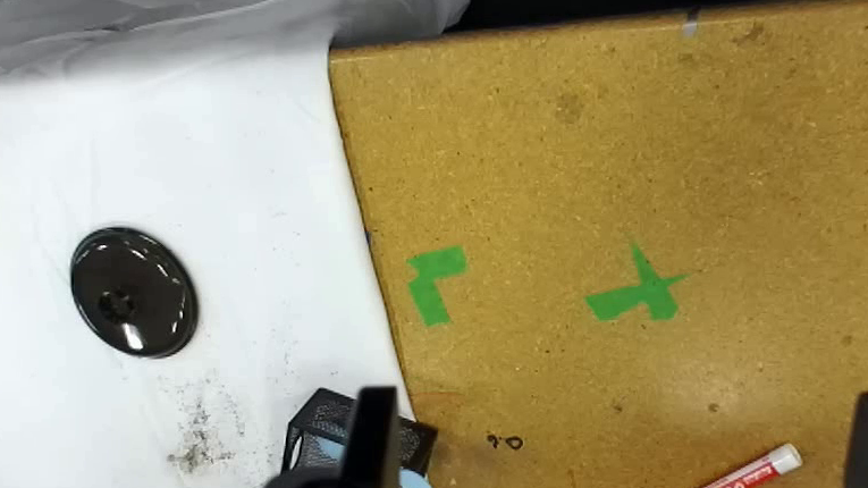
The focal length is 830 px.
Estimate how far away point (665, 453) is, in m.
0.670
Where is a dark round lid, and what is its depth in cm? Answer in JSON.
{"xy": [134, 294], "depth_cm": 72.1}
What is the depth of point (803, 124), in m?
0.535
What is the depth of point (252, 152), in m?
0.639
